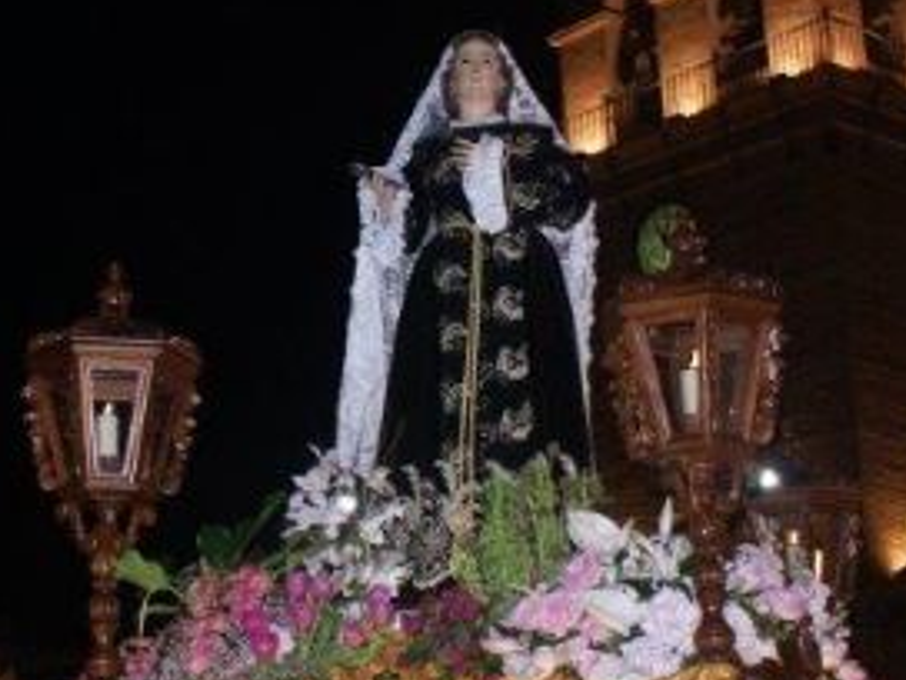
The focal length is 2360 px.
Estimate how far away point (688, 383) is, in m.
8.820
